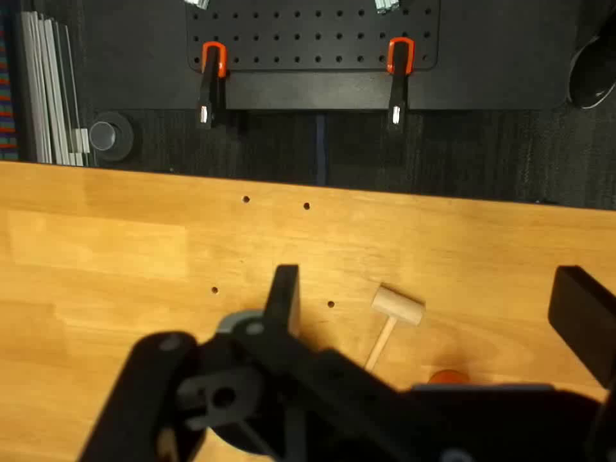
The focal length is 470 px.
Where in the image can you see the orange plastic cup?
[449, 377]

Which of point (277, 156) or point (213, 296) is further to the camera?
point (277, 156)

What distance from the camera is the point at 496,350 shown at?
0.575 metres

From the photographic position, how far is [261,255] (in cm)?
62.6

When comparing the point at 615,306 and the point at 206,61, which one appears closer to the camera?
the point at 615,306

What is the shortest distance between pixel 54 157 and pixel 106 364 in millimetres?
938

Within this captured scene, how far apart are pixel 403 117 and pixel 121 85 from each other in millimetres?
368

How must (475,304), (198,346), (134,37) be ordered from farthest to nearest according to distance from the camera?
(134,37)
(475,304)
(198,346)

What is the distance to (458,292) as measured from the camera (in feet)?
1.884

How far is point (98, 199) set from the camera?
66.9cm

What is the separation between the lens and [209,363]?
11.2 cm

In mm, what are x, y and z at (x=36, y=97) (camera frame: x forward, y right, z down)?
(1411, -775, -382)

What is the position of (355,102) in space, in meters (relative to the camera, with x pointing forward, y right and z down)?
(0.568, 0.057, -0.156)

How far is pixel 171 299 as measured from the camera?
0.670m

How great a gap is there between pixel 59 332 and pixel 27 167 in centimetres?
24.2

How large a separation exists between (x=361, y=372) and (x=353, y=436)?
0.015 metres

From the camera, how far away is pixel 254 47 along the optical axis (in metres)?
0.582

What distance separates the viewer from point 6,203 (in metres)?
0.704
